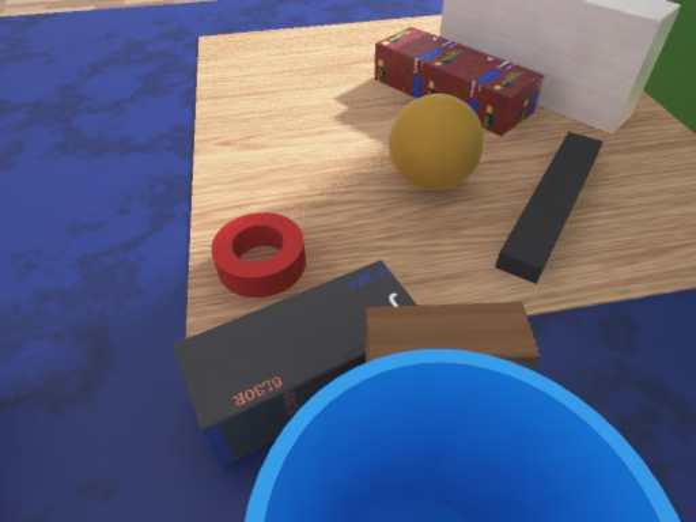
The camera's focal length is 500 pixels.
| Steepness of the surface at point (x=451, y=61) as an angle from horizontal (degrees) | 0 |
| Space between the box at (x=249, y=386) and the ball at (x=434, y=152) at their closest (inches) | 3.7 |
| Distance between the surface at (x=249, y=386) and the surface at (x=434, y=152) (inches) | 7.6 |
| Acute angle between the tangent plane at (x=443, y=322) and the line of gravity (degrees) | 90 |
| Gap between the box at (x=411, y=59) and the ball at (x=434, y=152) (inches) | 2.1 |
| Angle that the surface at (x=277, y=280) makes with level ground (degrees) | 89 |
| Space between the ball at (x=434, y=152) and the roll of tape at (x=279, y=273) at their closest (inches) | 3.3 |
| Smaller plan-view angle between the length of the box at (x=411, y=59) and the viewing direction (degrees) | 44 |
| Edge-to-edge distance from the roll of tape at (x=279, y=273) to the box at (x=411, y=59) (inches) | 7.9 |
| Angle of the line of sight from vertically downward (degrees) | 43 |
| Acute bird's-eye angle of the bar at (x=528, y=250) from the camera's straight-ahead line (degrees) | 33 |
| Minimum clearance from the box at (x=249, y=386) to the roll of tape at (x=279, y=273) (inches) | 1.5 |
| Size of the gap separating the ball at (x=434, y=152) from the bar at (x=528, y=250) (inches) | 1.7 |
